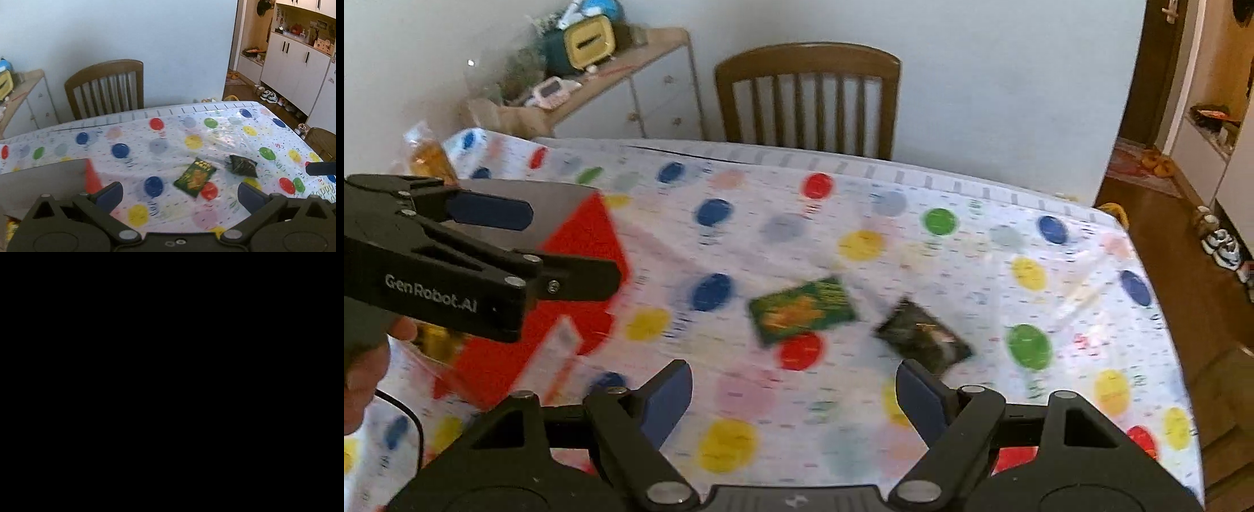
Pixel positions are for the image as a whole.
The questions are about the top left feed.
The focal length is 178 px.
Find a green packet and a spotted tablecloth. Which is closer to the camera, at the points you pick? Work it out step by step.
Green packet: pixel (194, 176), depth ≈ 35.0 cm
Spotted tablecloth: pixel (175, 132), depth ≈ 46.4 cm
Depths: 35.0 < 46.4
Closer to the camera: green packet
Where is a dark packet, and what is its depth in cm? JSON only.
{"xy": [243, 166], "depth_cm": 35.9}
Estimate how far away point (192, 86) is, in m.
1.250
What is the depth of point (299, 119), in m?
1.953
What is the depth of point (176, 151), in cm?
41.4
